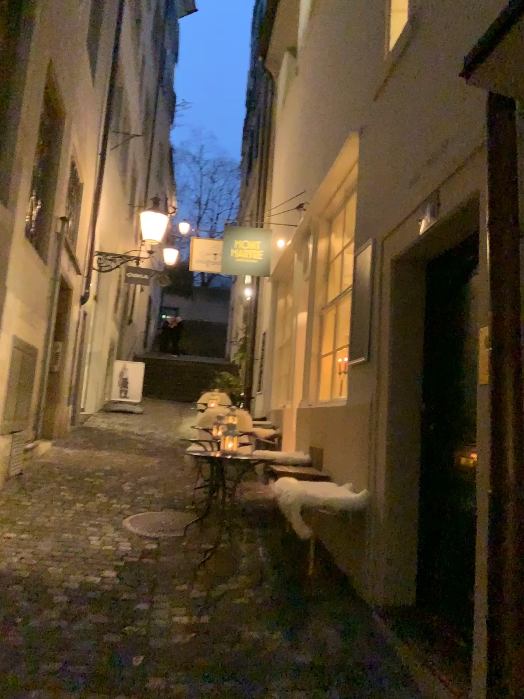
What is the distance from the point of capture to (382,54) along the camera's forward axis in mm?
3623

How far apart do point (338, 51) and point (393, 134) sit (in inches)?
67.4

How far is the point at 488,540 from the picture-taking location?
1.85m

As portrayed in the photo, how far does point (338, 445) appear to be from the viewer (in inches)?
152

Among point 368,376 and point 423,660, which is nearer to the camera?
point 423,660

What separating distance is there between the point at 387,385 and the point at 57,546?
2410mm

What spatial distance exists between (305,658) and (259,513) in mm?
2090

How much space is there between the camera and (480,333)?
6.62 ft

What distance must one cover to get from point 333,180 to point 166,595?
3.19 meters

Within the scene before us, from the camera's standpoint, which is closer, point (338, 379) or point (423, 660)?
point (423, 660)

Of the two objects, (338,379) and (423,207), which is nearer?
(423,207)

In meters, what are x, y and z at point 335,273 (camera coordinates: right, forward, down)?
(0.55, 4.29, -0.51)

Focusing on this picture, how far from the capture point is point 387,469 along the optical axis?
3162 millimetres

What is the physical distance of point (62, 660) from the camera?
2479mm

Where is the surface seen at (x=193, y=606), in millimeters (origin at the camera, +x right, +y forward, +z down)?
(-367, 3160, 1441)

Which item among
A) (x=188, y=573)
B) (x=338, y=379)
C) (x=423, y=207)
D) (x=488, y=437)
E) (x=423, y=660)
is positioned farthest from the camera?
(x=338, y=379)

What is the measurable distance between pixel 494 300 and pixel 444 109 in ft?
3.77

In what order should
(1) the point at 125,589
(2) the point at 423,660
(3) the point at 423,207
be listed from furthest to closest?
(1) the point at 125,589 → (3) the point at 423,207 → (2) the point at 423,660

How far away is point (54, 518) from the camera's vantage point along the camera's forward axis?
4367 millimetres

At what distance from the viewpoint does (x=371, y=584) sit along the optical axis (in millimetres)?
3176

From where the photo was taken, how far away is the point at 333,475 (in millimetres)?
3873

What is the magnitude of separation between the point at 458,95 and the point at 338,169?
79.5 inches

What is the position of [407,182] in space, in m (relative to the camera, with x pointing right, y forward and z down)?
(0.76, 3.04, -0.83)
